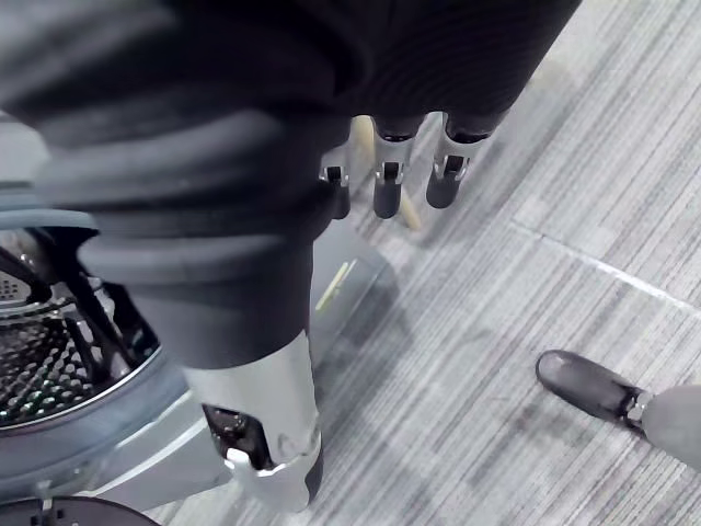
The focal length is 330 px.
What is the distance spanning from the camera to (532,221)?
57.3 centimetres

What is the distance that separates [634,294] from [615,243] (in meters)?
0.082

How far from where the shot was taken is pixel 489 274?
1.912 feet

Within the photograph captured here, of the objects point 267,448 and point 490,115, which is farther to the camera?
point 490,115

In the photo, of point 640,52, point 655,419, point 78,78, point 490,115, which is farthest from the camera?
point 640,52

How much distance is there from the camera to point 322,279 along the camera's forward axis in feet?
1.726

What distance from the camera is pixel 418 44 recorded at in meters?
0.060

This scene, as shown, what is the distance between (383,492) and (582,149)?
683 mm

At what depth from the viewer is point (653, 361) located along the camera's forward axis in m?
0.464

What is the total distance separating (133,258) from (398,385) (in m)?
0.607

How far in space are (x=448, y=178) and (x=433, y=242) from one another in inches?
19.65

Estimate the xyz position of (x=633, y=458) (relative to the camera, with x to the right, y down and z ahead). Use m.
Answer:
(0.404, 0.253, 0.451)

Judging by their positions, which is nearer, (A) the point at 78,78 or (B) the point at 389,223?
(A) the point at 78,78

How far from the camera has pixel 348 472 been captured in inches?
23.81

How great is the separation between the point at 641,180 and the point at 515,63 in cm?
63.5

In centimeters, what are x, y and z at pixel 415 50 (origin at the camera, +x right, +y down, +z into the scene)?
(1.4, -4.2, 6.1)

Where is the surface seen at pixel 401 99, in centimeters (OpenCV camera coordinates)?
(1.3, -4.0, 7.4)

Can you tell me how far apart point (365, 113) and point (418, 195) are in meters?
0.637

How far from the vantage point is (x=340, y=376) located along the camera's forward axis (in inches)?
25.95

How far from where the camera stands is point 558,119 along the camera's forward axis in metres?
0.596

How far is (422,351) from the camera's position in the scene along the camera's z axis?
0.601 metres

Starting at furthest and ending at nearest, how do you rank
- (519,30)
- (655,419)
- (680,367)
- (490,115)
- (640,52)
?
(640,52)
(680,367)
(655,419)
(490,115)
(519,30)

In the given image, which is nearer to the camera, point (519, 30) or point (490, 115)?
point (519, 30)
